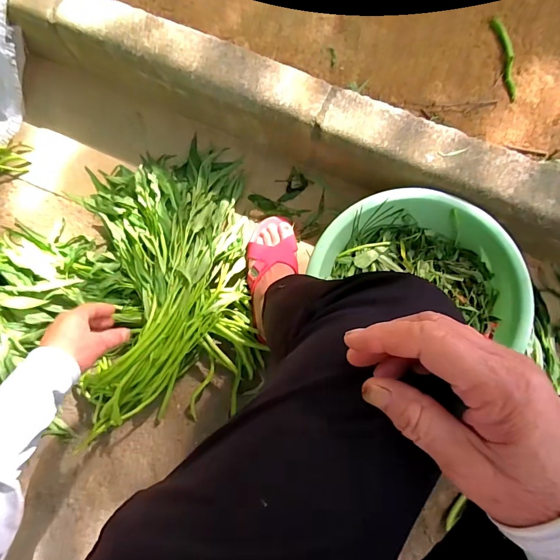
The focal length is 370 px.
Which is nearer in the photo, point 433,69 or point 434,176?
point 434,176

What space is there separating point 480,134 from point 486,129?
0.019 meters

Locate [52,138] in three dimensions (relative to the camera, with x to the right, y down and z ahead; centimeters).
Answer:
(-45.5, -28.3, 73.2)

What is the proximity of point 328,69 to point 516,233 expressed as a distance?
44.4cm

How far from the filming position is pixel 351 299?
0.274 meters

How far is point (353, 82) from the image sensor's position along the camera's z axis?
0.676 m

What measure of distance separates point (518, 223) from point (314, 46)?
484 millimetres

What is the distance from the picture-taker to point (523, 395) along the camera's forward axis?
0.149m

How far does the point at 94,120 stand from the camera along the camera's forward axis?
76.2cm

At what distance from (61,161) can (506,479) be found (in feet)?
2.776

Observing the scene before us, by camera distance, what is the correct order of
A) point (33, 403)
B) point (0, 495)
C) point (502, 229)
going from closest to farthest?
1. point (0, 495)
2. point (33, 403)
3. point (502, 229)

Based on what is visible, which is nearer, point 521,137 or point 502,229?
point 502,229

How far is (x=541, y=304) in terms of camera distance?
2.175 feet

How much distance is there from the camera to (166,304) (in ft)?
1.959

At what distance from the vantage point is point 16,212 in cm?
72.2

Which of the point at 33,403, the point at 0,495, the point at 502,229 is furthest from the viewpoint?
the point at 502,229

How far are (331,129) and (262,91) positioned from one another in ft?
0.426

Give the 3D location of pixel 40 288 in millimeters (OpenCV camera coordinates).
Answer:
(-438, 15, 669)

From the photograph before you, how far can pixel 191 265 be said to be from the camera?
2.044 feet

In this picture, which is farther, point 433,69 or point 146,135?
point 146,135

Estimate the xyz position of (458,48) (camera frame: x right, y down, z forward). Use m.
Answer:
(0.333, -0.433, 0.684)

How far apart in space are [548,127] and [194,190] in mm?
654

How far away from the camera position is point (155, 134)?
763mm
